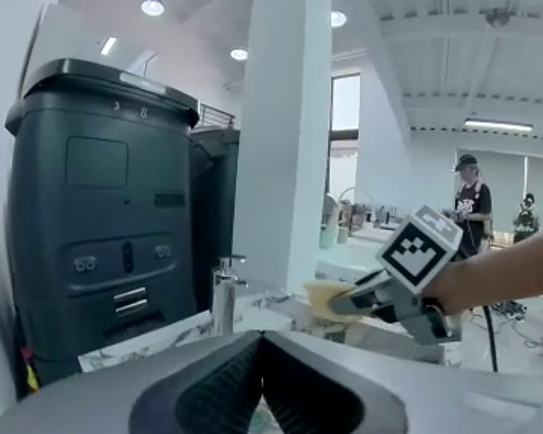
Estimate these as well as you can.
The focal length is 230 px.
For the spot at (x=397, y=105) and the spot at (x=214, y=159), which is farther from the camera?
=> spot at (x=397, y=105)
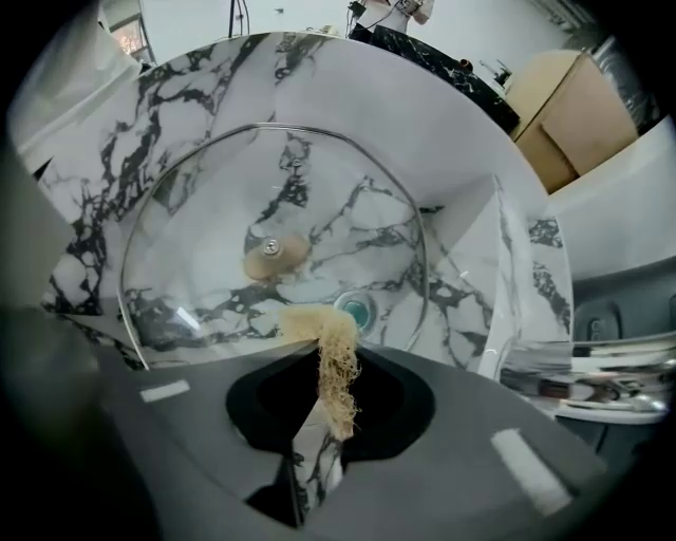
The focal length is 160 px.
For the spot at (x=271, y=288) and the spot at (x=389, y=352), which is farther from the camera?
=> spot at (x=271, y=288)
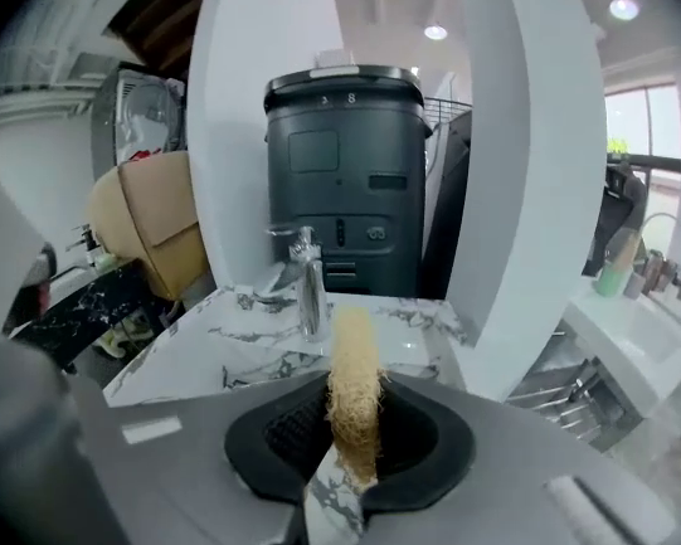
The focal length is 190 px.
For the spot at (x=302, y=363) and the spot at (x=202, y=268), which is farther from the camera?
=> spot at (x=202, y=268)
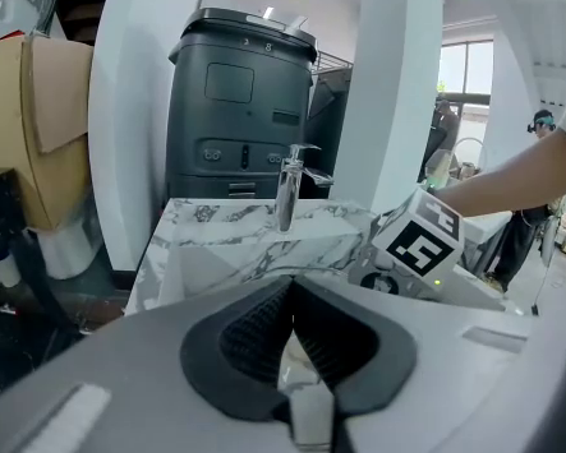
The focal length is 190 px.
For the spot at (x=174, y=56) and the spot at (x=311, y=125), which is farther from the camera?
=> spot at (x=311, y=125)
